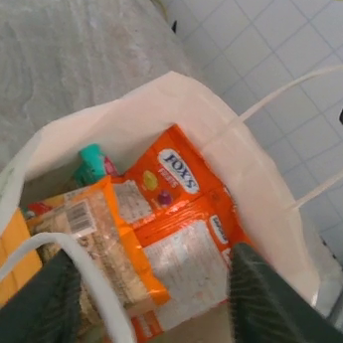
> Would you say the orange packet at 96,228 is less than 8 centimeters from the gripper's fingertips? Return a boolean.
false
